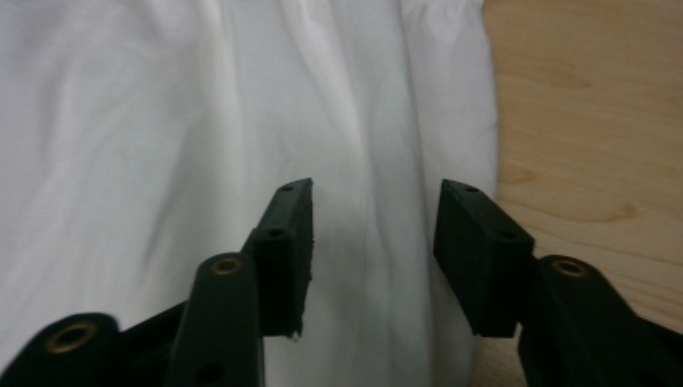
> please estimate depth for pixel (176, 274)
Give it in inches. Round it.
About 4 inches.
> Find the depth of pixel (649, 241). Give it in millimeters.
Depth: 114 millimeters.
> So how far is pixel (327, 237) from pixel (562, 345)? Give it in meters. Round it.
Approximately 0.06 meters.
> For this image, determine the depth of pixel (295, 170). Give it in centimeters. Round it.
Looks like 12 centimeters.
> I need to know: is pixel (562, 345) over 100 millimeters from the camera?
No.
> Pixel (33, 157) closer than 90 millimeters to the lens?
No.
